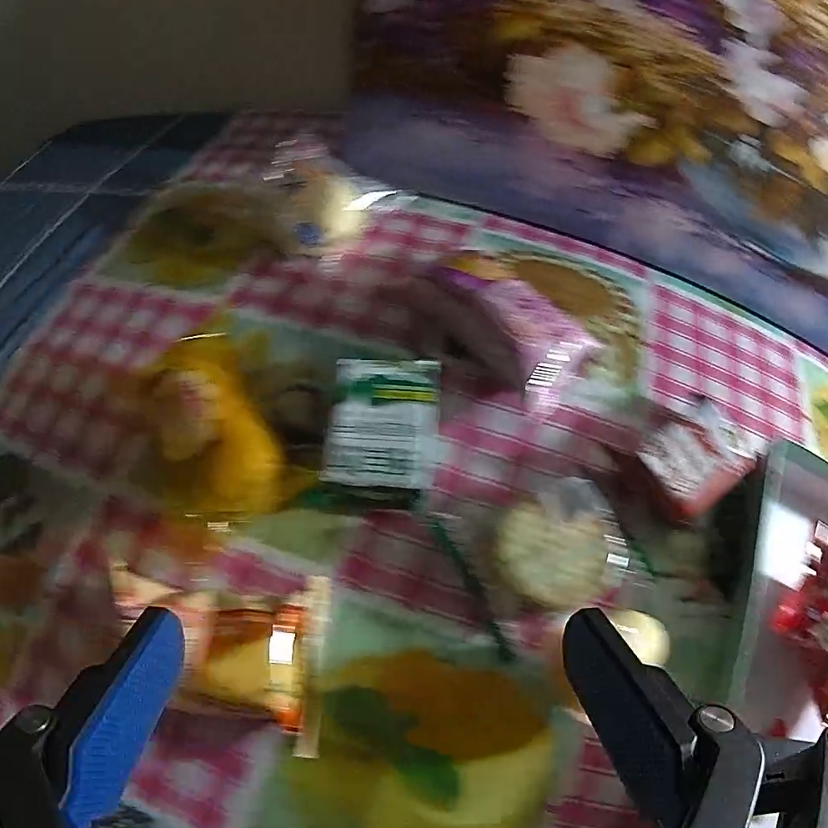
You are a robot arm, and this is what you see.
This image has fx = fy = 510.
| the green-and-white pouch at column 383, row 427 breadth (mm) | 47 |
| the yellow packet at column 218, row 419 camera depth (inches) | 8 |
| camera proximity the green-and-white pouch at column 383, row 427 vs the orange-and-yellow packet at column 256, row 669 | orange-and-yellow packet |
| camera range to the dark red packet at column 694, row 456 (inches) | 8 |
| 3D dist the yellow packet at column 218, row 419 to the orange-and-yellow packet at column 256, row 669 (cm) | 10 |
